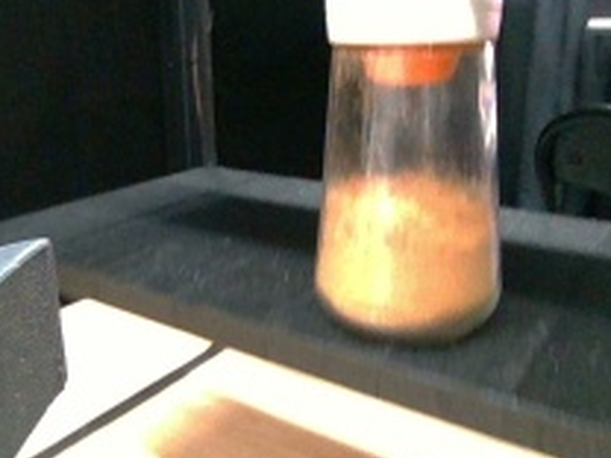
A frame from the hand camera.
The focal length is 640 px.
straight-line distance the point at (x=409, y=295) to the spice shaker at (x=409, y=127) (cm): 6
the point at (x=409, y=295)-to-point at (x=286, y=406) depth gap (cm): 14
proximity winner the point at (x=586, y=148) vs the point at (x=453, y=271): point at (x=453, y=271)
the point at (x=453, y=271) → the point at (x=586, y=148) length (cm): 72
